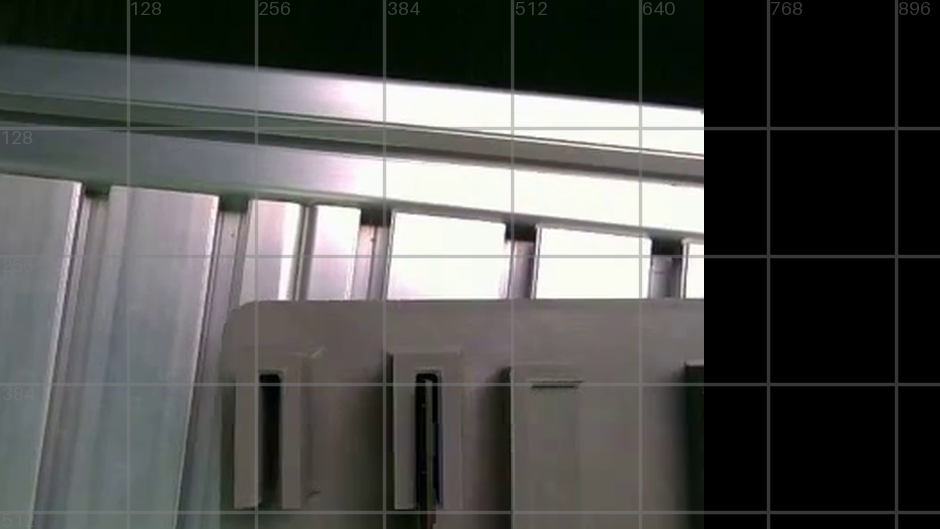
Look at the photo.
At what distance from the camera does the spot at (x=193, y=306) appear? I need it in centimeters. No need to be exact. 19
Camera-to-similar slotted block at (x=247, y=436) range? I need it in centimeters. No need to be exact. 16
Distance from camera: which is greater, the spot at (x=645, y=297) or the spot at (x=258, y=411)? spot at (x=645, y=297)
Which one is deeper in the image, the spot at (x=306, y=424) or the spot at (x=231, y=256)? spot at (x=231, y=256)
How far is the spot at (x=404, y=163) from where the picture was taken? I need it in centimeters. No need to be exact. 20
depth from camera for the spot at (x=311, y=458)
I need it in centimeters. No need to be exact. 17
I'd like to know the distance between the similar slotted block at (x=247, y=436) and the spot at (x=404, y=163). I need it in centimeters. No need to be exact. 8
